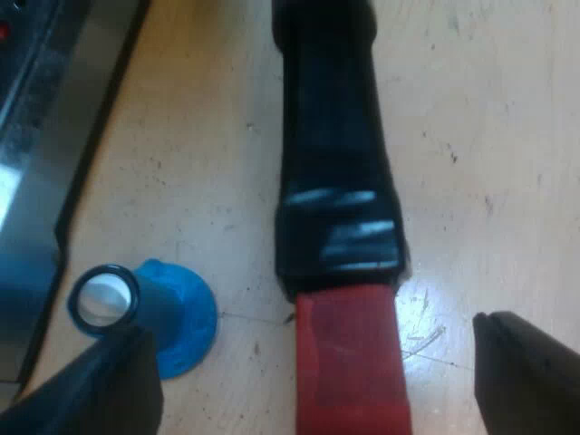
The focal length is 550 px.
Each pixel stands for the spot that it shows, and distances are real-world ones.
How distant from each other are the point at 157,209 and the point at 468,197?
0.483 feet

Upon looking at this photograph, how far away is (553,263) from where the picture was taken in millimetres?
243

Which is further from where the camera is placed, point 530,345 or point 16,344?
point 16,344

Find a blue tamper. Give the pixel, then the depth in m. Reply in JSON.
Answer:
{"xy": [172, 317], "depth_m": 0.217}

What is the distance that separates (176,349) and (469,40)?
206 millimetres

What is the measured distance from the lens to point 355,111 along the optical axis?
11.3 cm

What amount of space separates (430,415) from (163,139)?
7.06 inches

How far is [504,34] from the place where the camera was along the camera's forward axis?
10.93 inches

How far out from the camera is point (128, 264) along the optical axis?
259 millimetres

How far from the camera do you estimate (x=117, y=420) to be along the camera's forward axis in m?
0.098

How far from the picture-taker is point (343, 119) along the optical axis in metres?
0.112

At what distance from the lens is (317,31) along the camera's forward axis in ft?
0.398

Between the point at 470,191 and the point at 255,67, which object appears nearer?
the point at 470,191

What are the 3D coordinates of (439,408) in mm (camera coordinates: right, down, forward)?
(59, 74, 230)

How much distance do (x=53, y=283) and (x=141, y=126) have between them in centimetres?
8.8

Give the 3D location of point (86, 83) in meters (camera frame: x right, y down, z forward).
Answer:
(-0.094, -0.066, 0.247)

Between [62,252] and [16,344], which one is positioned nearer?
[16,344]

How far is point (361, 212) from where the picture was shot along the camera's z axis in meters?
0.104
